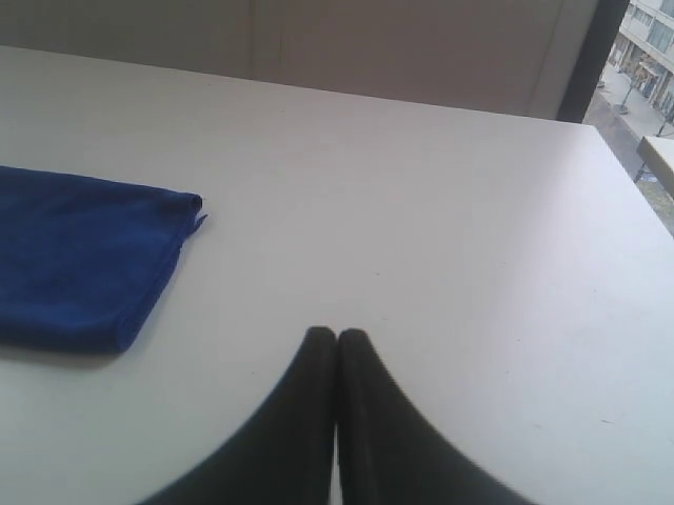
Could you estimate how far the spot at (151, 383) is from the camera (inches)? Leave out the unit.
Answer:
11.6
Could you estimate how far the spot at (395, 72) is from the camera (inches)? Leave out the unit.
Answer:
31.4
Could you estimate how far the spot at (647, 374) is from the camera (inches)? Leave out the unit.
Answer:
13.3
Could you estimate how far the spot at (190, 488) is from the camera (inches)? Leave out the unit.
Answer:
2.4
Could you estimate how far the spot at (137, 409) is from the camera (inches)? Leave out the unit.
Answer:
11.0
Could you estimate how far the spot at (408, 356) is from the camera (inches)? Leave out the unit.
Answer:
13.0
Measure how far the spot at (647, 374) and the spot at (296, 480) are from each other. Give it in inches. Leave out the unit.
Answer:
13.7
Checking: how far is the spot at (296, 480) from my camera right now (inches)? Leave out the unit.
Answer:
2.5
